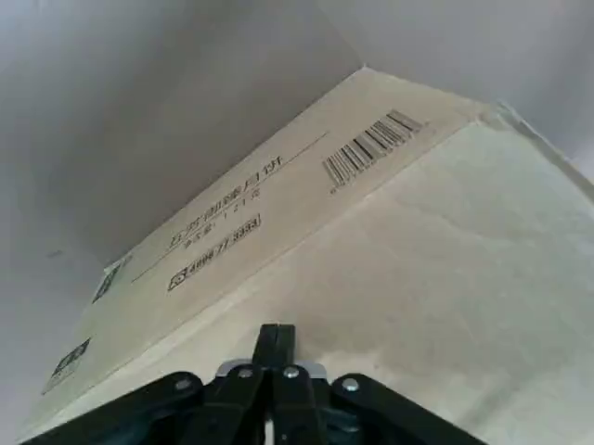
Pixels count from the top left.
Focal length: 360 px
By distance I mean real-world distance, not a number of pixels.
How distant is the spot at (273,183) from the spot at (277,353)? Estimated: 14.5 centimetres.
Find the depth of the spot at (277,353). Its depth is about 12.3 centimetres.
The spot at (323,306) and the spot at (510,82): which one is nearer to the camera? It looks like the spot at (323,306) is nearer.
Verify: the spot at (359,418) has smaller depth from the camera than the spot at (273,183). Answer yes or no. Yes
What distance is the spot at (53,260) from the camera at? About 37.1 centimetres from the camera.
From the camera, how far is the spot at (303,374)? Around 10.7 centimetres.
